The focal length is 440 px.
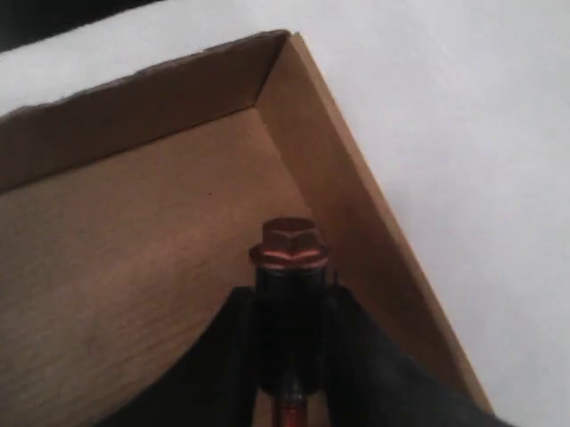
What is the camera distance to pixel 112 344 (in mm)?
181

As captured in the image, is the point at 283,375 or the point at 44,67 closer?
the point at 283,375

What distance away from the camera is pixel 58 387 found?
0.565 ft

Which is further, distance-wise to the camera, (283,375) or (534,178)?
(534,178)

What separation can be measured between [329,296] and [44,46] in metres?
0.183

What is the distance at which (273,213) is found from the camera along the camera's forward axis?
0.692 ft

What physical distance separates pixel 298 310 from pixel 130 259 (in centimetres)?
11.2

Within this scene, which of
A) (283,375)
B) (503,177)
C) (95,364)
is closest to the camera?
(283,375)

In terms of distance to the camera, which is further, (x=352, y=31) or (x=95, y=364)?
(x=352, y=31)

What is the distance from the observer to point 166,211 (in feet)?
0.652

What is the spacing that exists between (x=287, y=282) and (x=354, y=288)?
115 millimetres

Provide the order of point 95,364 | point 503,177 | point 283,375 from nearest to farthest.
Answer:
point 283,375, point 95,364, point 503,177

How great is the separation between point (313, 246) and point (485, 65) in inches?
8.67

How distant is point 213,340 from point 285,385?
0.093 feet

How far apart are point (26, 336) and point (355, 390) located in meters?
0.152

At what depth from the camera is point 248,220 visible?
20.7 cm

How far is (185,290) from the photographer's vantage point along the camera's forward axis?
0.193 meters

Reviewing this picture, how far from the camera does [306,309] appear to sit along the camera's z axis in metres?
0.103

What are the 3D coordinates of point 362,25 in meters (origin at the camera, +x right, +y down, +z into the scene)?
(0.044, -0.098, 0.255)

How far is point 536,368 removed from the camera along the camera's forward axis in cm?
22.2

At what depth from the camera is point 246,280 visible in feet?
0.657

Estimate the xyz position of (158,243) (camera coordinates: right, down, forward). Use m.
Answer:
(-0.056, 0.022, 0.195)

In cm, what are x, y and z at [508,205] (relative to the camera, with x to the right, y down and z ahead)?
(12.3, 0.6, 24.6)
